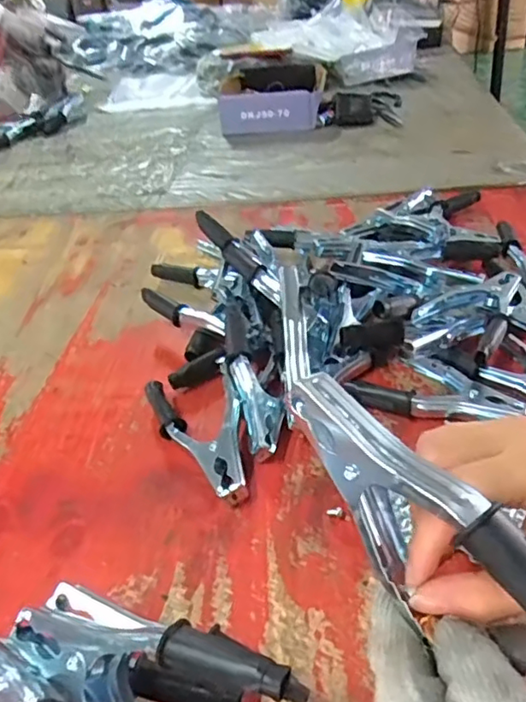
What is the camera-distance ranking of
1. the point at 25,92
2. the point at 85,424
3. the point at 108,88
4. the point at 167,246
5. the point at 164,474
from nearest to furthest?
the point at 164,474
the point at 85,424
the point at 167,246
the point at 25,92
the point at 108,88

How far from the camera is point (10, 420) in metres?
0.56

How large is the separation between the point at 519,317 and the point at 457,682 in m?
0.41

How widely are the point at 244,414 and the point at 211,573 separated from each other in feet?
0.43

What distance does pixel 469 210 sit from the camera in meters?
0.78

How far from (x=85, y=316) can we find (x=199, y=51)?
144.7cm

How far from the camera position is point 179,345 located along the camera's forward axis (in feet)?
2.00

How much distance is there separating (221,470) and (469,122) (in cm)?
96.2

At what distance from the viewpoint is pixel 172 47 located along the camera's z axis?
1.81 metres

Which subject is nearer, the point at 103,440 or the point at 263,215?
the point at 103,440

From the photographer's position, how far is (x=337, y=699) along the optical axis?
0.32 m

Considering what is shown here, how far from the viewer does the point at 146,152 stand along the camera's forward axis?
1149 mm

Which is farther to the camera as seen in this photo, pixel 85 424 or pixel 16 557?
pixel 85 424

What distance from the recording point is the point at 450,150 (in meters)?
0.99

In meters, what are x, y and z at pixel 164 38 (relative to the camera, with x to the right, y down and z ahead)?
(-0.291, -0.938, 1.796)

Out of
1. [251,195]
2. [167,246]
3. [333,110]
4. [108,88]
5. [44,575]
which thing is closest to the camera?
[44,575]

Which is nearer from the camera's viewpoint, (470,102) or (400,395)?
(400,395)

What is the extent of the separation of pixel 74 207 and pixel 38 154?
0.33 m

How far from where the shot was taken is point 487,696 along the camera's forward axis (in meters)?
0.19

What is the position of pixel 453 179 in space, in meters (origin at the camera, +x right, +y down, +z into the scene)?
(0.298, -0.268, 0.887)

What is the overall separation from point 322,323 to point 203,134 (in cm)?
79.5

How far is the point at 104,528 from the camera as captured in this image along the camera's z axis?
0.44 metres

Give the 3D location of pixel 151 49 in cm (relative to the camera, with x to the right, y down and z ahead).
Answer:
(-33.5, -92.4, 183.2)
